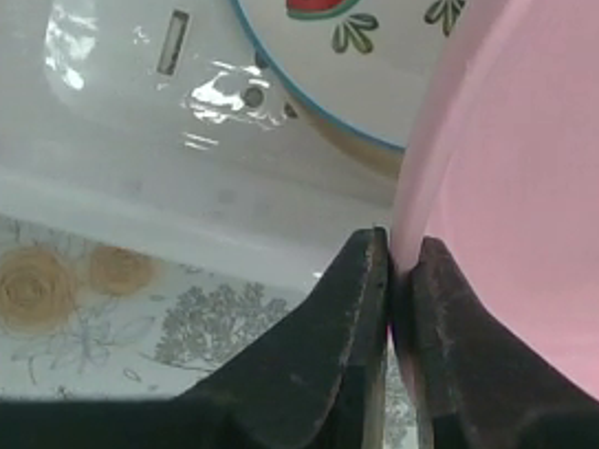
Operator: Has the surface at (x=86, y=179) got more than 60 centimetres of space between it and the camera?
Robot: no
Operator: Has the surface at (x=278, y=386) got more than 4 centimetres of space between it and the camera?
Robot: yes
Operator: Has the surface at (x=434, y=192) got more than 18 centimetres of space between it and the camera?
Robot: no
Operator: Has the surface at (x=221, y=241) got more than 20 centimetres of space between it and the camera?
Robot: yes
